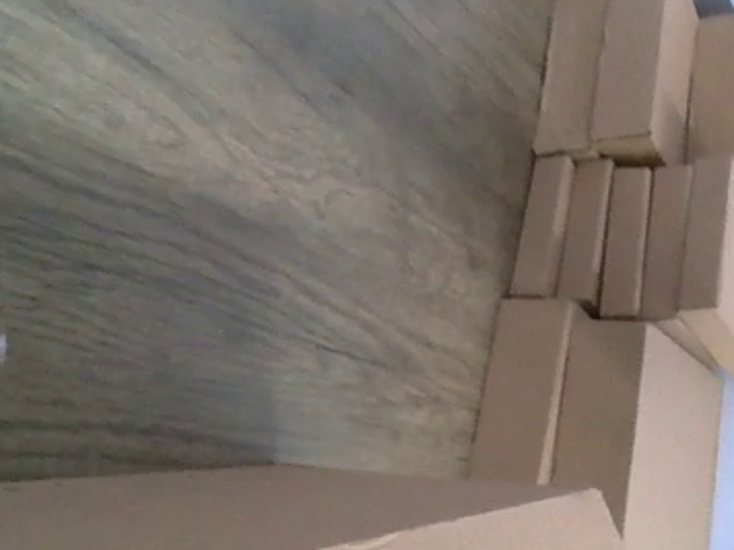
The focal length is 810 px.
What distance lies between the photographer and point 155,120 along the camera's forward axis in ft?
1.259

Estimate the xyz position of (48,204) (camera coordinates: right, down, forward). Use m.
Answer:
(-0.128, -0.028, 0.338)

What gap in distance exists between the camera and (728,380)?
0.785m

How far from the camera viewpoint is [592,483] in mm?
567

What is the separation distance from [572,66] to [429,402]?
342 mm

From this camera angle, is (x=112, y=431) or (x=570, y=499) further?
(x=112, y=431)

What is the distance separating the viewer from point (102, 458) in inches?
13.93

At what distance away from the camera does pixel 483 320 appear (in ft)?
2.104

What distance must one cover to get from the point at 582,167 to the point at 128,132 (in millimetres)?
443

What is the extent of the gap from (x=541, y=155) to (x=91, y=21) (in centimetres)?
44.5

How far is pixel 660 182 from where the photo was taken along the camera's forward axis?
66.7cm

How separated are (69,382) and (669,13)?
59.5 centimetres

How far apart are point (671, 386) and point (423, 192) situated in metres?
0.259

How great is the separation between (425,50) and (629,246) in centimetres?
23.5

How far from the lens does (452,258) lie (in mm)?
602

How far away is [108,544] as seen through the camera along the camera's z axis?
0.187m

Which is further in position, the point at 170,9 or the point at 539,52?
the point at 539,52

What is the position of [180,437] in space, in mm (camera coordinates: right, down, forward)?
(-89, 79, 389)

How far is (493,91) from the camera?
2.158ft

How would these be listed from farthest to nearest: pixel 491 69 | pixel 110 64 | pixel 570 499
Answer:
1. pixel 491 69
2. pixel 110 64
3. pixel 570 499

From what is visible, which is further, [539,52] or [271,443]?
[539,52]

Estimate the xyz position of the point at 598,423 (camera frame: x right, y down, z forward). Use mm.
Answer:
(171, 109, 580)

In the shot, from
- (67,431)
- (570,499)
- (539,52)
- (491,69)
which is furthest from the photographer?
(539,52)
